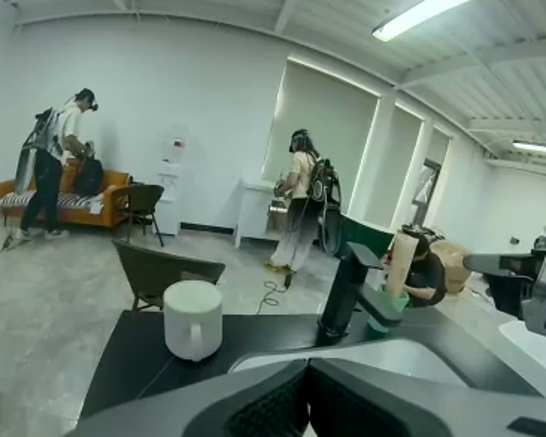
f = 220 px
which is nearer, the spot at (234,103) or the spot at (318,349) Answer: the spot at (318,349)
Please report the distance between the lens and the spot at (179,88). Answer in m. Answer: about 2.60 metres
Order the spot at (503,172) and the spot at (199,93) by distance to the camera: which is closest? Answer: the spot at (199,93)
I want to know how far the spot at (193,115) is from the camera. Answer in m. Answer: about 2.71 metres
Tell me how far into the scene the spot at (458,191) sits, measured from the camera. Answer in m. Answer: about 3.76 metres
